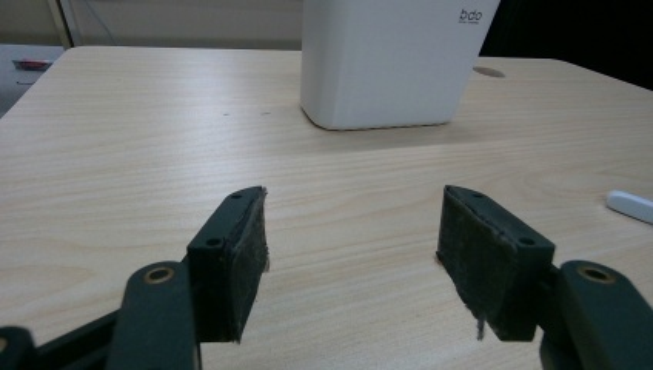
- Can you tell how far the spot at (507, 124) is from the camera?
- 13.4 inches
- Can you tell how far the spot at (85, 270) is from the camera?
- 5.7 inches
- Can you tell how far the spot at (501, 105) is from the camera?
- 15.2 inches
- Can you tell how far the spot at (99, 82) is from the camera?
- 12.1 inches
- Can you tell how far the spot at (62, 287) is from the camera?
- 5.4 inches
